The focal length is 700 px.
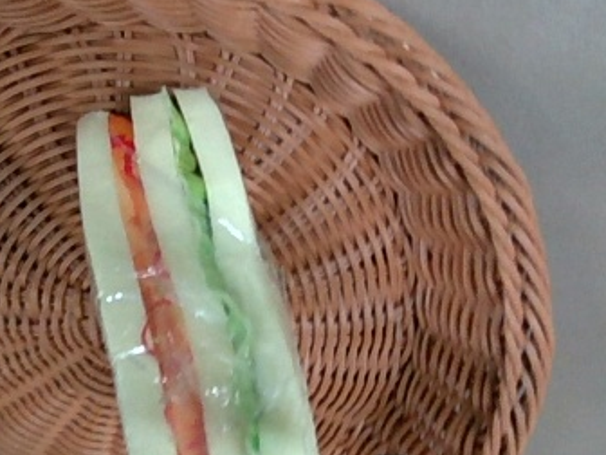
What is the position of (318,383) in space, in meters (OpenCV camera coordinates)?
(0.006, 0.062, 0.281)

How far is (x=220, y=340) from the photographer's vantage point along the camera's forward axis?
19.0 centimetres

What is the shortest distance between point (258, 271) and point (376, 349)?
0.303 feet

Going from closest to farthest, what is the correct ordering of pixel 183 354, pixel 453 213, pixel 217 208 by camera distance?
pixel 183 354 → pixel 217 208 → pixel 453 213

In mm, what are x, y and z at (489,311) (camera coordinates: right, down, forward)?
(62, 28, 236)

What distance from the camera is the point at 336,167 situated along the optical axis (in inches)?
9.91

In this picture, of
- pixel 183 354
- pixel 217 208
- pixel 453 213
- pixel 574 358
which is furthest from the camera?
pixel 574 358

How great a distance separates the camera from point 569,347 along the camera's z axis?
301mm

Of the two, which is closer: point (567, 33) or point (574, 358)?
point (567, 33)

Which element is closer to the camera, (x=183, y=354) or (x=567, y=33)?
(x=183, y=354)

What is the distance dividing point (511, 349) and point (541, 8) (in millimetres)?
117

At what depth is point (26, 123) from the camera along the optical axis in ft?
0.806

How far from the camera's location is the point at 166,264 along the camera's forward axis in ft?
0.653

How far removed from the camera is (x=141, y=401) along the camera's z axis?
18.2 cm

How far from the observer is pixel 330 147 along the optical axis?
250 mm

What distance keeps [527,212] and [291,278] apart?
0.090 metres

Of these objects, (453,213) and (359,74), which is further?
(453,213)

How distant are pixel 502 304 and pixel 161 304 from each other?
11.0cm

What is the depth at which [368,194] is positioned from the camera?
256mm

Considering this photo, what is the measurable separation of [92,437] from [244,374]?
0.459 feet

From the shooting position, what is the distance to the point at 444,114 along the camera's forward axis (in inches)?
7.82

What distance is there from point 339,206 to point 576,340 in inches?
4.85

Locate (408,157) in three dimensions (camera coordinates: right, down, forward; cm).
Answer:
(3.4, -2.3, 23.3)
